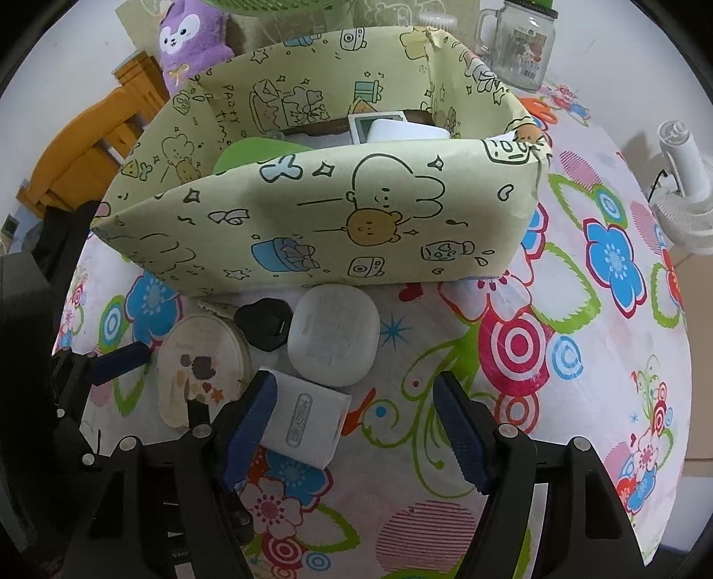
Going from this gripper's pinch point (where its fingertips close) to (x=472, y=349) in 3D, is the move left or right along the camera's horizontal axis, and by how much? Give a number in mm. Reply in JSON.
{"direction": "right", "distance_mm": 63}

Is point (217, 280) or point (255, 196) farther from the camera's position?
point (217, 280)

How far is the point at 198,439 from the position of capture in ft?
0.216

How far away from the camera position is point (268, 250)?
0.109 m

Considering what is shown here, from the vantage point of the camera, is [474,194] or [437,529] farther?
[437,529]

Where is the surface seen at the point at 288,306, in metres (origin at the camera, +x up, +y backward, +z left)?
(-0.001, -0.156, 0.038)

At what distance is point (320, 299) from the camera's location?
13.8 centimetres

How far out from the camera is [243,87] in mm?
143

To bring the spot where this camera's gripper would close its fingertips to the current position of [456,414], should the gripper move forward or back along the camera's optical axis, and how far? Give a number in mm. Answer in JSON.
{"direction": "back", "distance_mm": 41}

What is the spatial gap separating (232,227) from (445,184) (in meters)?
0.074

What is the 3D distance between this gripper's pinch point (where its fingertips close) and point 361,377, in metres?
0.003

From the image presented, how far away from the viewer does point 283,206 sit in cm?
8.1

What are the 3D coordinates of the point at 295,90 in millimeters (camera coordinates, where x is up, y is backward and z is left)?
(158, -153, 43)

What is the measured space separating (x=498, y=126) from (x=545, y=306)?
0.110m

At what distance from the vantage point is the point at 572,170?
17.1 cm

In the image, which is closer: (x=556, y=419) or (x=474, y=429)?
(x=474, y=429)

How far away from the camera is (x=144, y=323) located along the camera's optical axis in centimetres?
17.0

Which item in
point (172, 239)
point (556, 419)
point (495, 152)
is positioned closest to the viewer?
point (495, 152)

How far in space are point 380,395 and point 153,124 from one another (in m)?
0.213

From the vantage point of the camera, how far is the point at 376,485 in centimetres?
12.2

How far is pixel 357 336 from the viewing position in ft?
0.429

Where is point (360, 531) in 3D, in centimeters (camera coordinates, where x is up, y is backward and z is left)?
(-12.4, -11.3, -0.3)

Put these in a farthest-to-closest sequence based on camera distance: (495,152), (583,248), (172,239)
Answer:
(583,248) → (172,239) → (495,152)

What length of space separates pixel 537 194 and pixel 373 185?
0.187 ft

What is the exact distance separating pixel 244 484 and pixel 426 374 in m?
0.125

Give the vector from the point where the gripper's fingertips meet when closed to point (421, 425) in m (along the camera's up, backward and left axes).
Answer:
(-0.026, 0.000, -0.034)

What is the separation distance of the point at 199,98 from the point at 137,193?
0.101 metres
